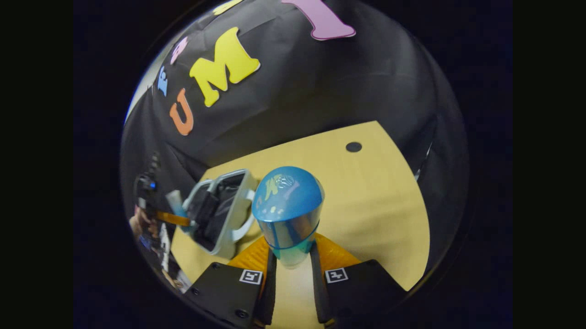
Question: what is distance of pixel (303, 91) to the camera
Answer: 52.1 centimetres

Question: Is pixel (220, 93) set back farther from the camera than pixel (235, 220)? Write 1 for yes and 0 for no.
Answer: 1

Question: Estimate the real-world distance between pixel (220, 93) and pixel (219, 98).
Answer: 2.9 centimetres

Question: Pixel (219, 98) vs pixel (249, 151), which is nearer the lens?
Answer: pixel (219, 98)

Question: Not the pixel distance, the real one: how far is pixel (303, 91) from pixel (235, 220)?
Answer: 58.8 centimetres

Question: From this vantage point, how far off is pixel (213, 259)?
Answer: 36.8 centimetres

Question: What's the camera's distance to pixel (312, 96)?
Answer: 53.5 centimetres

